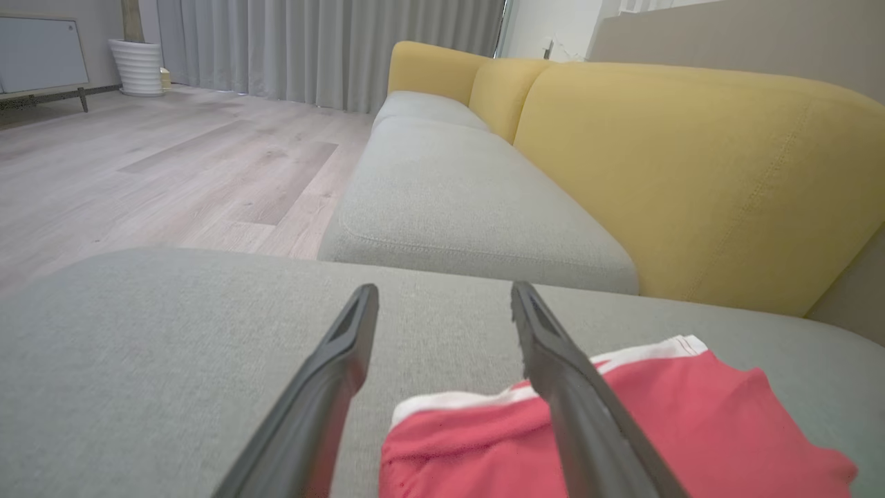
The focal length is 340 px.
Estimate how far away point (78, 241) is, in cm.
89.2
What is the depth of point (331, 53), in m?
3.122
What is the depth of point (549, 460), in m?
0.166
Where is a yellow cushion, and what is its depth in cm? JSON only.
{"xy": [720, 163], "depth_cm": 52.6}
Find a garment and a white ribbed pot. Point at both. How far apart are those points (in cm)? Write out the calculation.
Garment: at (468, 447), depth ≈ 16.5 cm
White ribbed pot: at (136, 56), depth ≈ 231.4 cm
Difference in the image plane ≈ 273.8 cm
Depth difference = 231.4 − 16.5 = 214.9 cm
Straight-line distance = √(difference in the image plane² + depth difference²) = √(273.8² + 214.9²) = 348.1 cm
